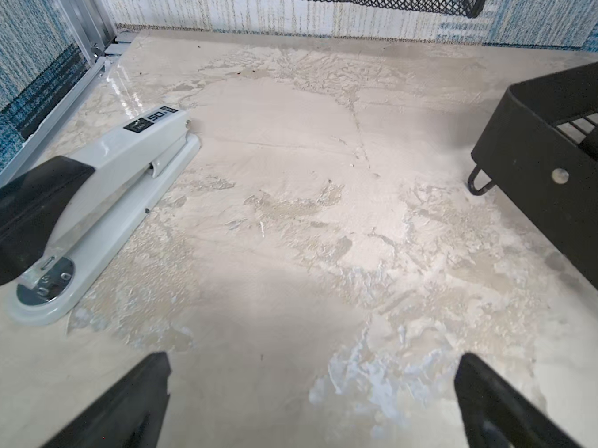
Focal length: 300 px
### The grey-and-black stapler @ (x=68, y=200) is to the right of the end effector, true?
No

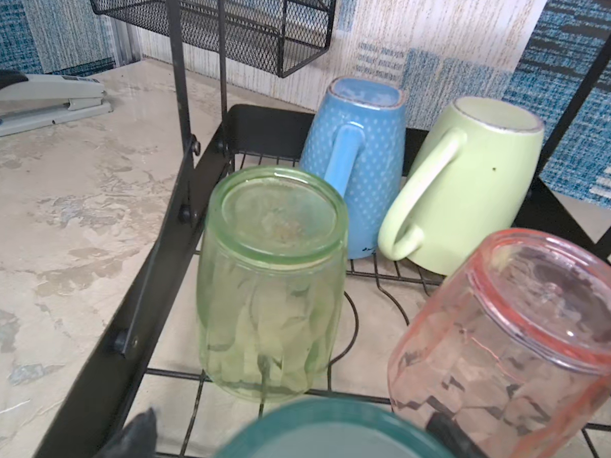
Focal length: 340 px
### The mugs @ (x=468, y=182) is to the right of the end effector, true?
Yes

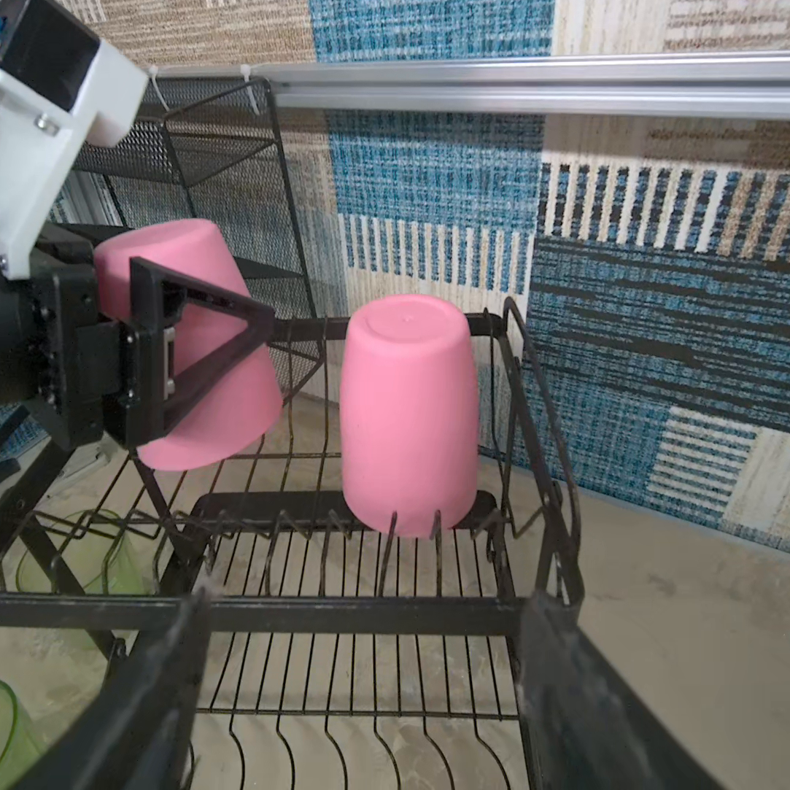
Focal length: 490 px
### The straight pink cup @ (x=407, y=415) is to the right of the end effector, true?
Yes

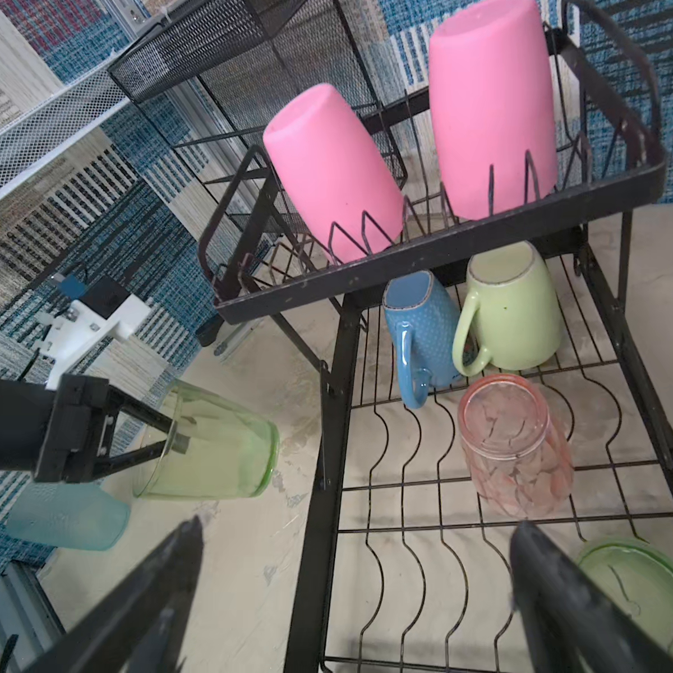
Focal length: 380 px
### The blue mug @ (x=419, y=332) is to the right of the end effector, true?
Yes

